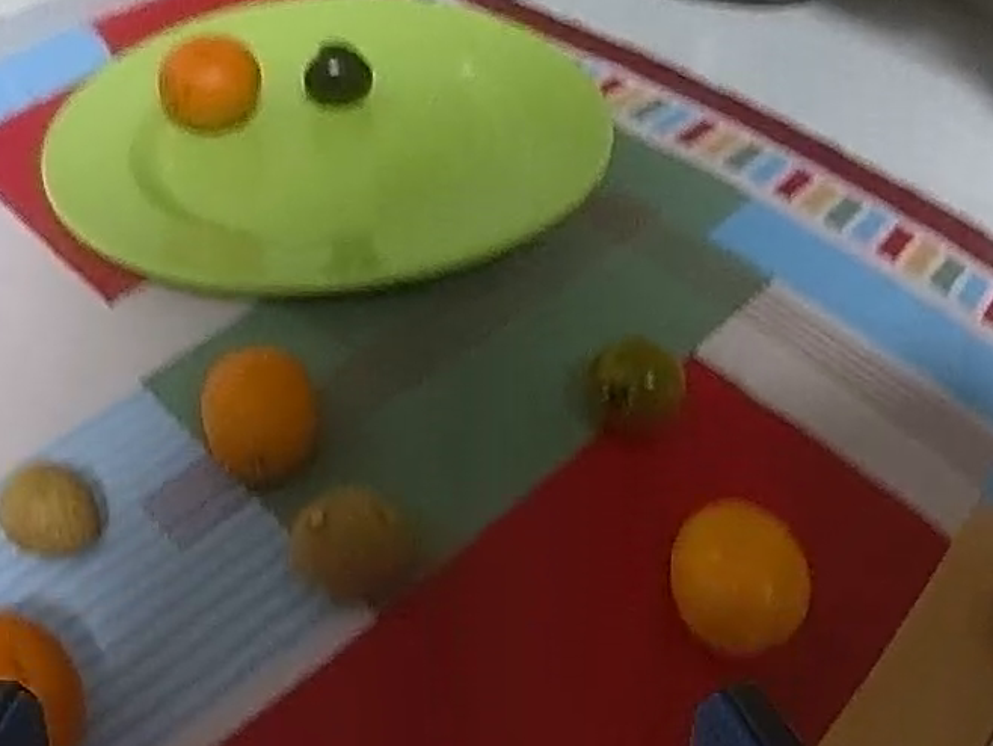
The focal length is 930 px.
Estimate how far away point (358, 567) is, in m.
0.214
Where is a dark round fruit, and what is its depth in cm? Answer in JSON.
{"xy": [340, 73], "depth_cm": 35.7}
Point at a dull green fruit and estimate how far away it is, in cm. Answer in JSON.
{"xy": [634, 382], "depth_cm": 24.1}
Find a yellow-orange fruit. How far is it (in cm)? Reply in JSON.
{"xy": [740, 576], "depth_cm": 19.6}
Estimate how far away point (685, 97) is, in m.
0.386
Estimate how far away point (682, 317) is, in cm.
28.9
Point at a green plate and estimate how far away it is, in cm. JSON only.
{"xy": [337, 236], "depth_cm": 31.2}
